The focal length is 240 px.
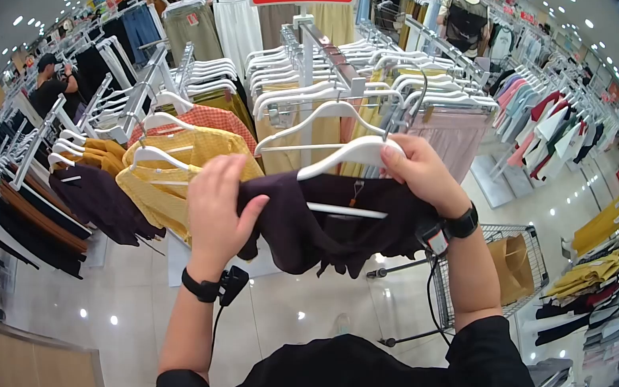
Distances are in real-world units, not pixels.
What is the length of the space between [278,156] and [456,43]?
205.2 centimetres

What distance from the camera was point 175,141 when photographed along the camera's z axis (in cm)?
57.6

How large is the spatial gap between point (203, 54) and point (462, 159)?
2.021 m

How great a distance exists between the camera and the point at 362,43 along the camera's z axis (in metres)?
1.016

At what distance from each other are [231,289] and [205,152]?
1.312ft

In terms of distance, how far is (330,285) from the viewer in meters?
1.476

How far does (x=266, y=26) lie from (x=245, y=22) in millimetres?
187

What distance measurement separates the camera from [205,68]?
87.3 cm

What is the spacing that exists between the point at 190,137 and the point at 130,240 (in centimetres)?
77.8

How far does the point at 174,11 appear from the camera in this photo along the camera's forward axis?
1309 mm

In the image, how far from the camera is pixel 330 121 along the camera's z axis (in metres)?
1.018

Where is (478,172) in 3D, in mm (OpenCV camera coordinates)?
(1703, -214, 2011)

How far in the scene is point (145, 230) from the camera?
925mm

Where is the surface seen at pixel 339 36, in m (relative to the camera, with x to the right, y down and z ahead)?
(0.282, -1.414, 1.863)

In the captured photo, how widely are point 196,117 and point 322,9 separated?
1692mm

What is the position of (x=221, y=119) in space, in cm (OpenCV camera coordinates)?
(-25.0, -21.3, 64.7)

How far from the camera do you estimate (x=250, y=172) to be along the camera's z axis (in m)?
0.674

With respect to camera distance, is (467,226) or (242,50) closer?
(467,226)

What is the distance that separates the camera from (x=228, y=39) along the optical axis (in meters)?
1.697
